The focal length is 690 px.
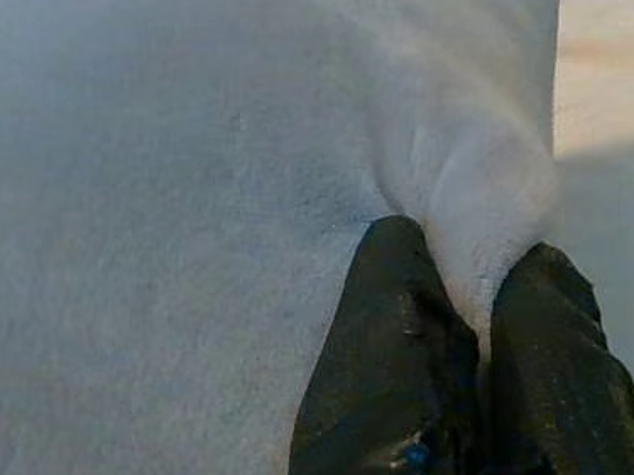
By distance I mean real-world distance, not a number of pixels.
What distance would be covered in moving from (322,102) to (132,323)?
0.04m

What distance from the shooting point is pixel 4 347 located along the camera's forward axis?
0.303ft

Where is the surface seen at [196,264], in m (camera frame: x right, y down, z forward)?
(-0.016, 0.004, 0.098)

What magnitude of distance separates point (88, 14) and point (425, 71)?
0.199 feet

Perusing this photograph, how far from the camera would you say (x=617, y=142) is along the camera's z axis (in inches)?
15.81

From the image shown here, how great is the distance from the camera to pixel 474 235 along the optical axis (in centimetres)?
8.4

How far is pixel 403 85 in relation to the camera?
0.11 metres

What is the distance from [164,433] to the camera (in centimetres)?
8.2

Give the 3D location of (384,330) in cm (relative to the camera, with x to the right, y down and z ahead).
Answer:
(0.7, 0.9, 7.0)

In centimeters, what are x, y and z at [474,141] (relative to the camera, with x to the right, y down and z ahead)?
(2.3, -1.4, 10.0)

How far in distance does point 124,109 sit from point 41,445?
0.174 ft

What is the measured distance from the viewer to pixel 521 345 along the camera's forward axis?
6.7 centimetres

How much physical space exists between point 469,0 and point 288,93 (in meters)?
0.06

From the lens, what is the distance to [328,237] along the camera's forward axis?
99mm

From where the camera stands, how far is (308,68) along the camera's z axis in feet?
0.38

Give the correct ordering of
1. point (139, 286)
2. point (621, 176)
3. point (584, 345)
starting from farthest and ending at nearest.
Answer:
point (621, 176)
point (139, 286)
point (584, 345)

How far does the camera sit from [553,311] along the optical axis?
70mm

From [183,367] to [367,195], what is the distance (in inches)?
1.37

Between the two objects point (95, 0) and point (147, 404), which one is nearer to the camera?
point (147, 404)

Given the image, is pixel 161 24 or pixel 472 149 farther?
pixel 161 24

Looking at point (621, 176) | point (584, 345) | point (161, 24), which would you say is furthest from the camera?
point (621, 176)

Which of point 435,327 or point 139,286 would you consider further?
point 139,286
